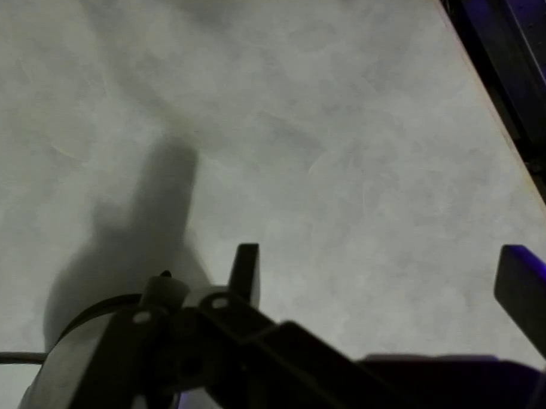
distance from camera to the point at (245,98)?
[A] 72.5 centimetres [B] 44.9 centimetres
B
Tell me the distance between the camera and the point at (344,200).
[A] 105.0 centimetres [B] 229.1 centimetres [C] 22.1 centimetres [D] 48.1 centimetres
D
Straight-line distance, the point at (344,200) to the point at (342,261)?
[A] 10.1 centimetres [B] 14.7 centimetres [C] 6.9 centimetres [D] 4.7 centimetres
C
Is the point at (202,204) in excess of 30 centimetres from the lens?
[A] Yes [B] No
A
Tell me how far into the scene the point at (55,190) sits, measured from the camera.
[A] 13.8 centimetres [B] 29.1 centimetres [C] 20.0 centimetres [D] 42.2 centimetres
D
